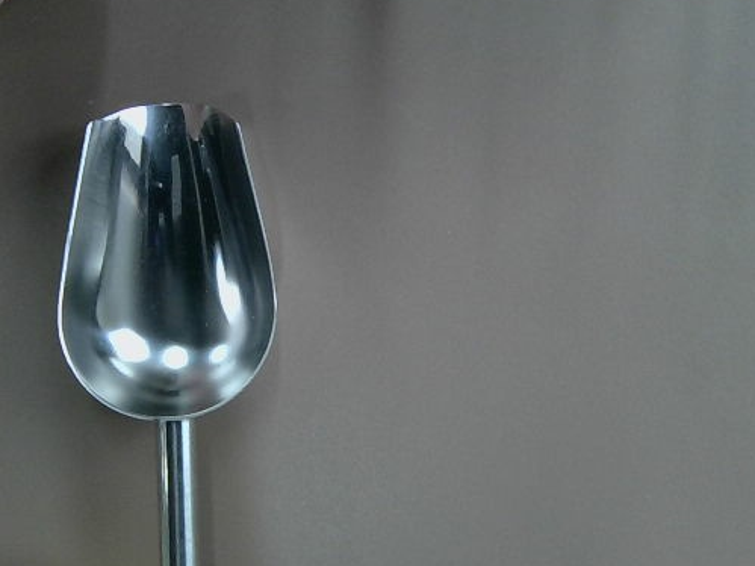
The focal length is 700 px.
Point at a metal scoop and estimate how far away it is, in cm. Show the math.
Position in the image: (167, 301)
Endpoints: (70, 364), (259, 364)
Size in the image = 259 − 70 = 189 px
Actual size ≈ 8.5 cm
Distance from the camera = focal length × actual size ÷ size in the image = 700 × 8.5 ÷ 189 = 31.5 cm
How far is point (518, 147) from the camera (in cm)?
35.0
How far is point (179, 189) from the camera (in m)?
0.328
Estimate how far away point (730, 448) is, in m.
0.379
